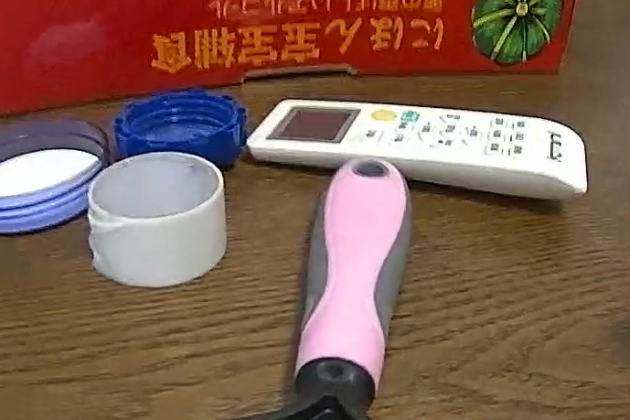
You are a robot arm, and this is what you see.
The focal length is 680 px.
Operator: For my lab report, what is the width of the white tape roll seen at (181, 189)? Reply in plain English.
Robot: Maybe 4.3 cm.
Operator: I'd like to know the distance between the white tape roll seen at (181, 189) and the white remote seen at (465, 148). Reply in plain English.
Robot: Best guess: 10.5 cm.
